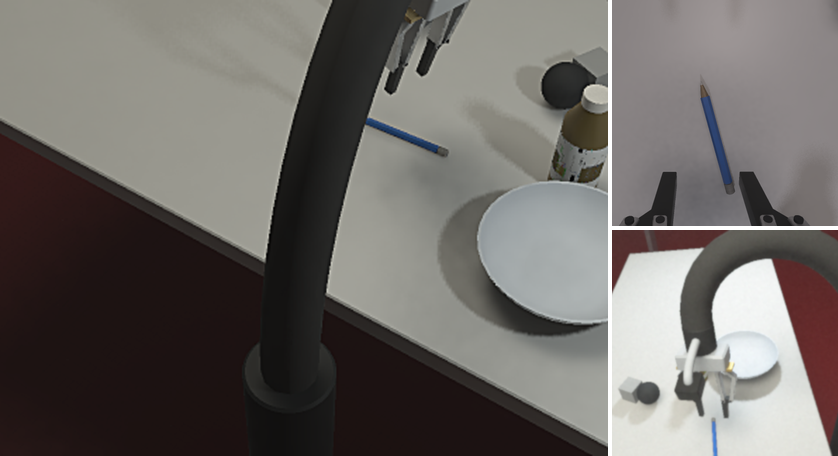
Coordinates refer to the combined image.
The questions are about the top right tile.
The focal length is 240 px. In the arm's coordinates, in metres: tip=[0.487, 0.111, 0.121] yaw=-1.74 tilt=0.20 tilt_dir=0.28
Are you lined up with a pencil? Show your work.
Pencil: pixel (716, 141)
Where the gripper would land: (710, 141)
Gap right in the image ≈ 0.007 m
Gap up in the image ≈ 0.003 m
Image right, in the arm's axes = (cos(yaw), sin(yaw)) = (cos(-1.74), sin(-1.74)) = (-0.168, -0.986)
Image up, in the arm's axes = (-sin(yaw), cos(yaw)) = (0.986, -0.168)
Move = gap right · image right + gap up · image up = 0.007 · (-0.168, -0.986) + 0.003 · (0.986, -0.168) = (0.002, -0.007) m
Goal = tip + move = (0.487, 0.111) + (0.002, -0.007) = (0.489, 0.104) m
Distance to move = √(0.002² + (-0.007)²) = 0.007 m
Lined up (within 0.02 m)? 0.007 < 0.02, so yes
